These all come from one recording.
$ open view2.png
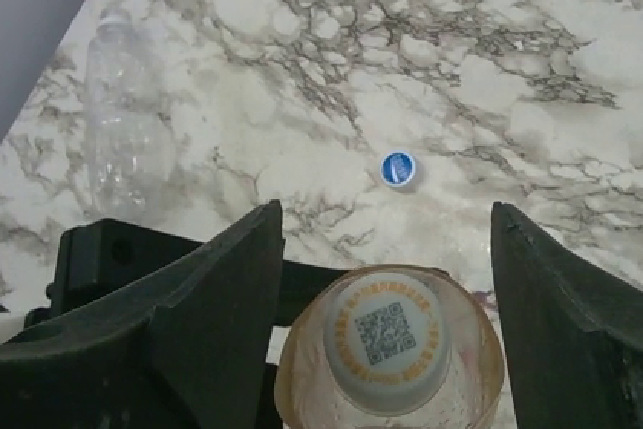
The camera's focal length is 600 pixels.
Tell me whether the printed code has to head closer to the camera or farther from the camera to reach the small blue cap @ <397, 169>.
farther
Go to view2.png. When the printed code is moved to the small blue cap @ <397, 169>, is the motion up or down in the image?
up
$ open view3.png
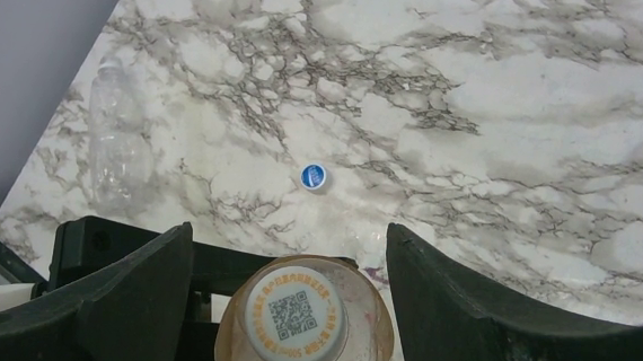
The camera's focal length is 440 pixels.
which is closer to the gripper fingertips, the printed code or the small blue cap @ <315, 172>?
the printed code
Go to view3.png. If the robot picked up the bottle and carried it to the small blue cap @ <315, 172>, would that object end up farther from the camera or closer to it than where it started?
farther
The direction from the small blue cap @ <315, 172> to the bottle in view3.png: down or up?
down
